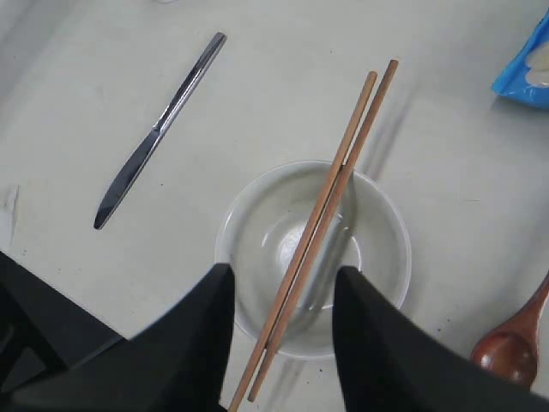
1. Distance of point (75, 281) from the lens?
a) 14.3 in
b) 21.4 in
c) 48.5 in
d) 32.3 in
a
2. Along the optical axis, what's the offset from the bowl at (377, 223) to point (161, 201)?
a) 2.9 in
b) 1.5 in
a
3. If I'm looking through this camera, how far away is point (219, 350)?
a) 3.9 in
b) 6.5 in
a
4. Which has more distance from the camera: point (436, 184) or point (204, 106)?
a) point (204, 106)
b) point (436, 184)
a
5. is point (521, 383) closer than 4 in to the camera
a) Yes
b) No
b
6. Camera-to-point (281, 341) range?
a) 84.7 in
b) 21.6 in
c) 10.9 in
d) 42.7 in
c
